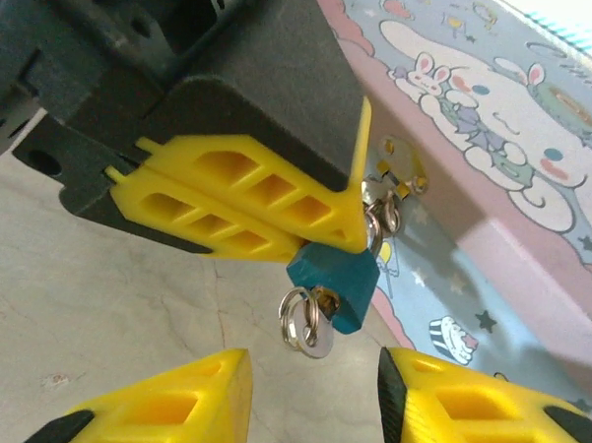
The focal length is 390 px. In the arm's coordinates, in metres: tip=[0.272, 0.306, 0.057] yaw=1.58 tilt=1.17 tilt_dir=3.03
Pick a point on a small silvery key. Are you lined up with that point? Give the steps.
Small silvery key: at (319, 337)
Spot straight below the gripper: (278, 416)
Gap right in the picture: about -0.001 m
Gap up in the picture: about 0.005 m
Picture right, in the arm's axes = (cos(yaw), sin(yaw)) = (cos(1.58), sin(1.58)) = (-0.009, 1.000)
Picture up, in the arm's axes = (-sin(yaw), cos(yaw)) = (-1.000, -0.009)
Move = gap right * picture right + gap up * picture up = -0.001 * (-0.009, 1.000) + 0.005 * (-1.000, -0.009) = (-0.005, -0.001) m
New position = tip + move = (0.272, 0.306) + (-0.005, -0.001) = (0.267, 0.305) m
Distance to move = sqrt((-0.005)^2 + (-0.001)^2) = 0.005 m
Lined up (within 0.02 m)? 0.005 < 0.02, so yes
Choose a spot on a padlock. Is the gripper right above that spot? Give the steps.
Padlock: at (336, 282)
Spot straight below the gripper: (278, 416)
Gap right in the picture: about 0.001 m
Gap up in the picture: about 0.017 m
Picture right, in the arm's axes = (cos(yaw), sin(yaw)) = (cos(1.58), sin(1.58)) = (-0.009, 1.000)
Picture up, in the arm's axes = (-sin(yaw), cos(yaw)) = (-1.000, -0.009)
Move = gap right * picture right + gap up * picture up = 0.001 * (-0.009, 1.000) + 0.017 * (-1.000, -0.009) = (-0.017, 0.001) m
New position = tip + move = (0.272, 0.306) + (-0.017, 0.001) = (0.255, 0.307) m
Distance to move = sqrt((-0.017)^2 + 0.001^2) = 0.017 m
Lined up (within 0.02 m)? 0.017 < 0.02, so yes
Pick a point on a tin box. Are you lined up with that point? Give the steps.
Tin box: at (512, 182)
Spot straight below the gripper: (278, 416)
Gap right in the picture: about 0.051 m
Gap up in the picture: about 0.048 m
Picture right, in the arm's axes = (cos(yaw), sin(yaw)) = (cos(1.58), sin(1.58)) = (-0.009, 1.000)
Picture up, in the arm's axes = (-sin(yaw), cos(yaw)) = (-1.000, -0.009)
Move = gap right * picture right + gap up * picture up = 0.051 * (-0.009, 1.000) + 0.048 * (-1.000, -0.009) = (-0.048, 0.051) m
New position = tip + move = (0.272, 0.306) + (-0.048, 0.051) = (0.224, 0.357) m
Distance to move = sqrt((-0.048)^2 + 0.051^2) = 0.070 m
Lined up (within 0.02 m)? 0.070 >= 0.02, so no
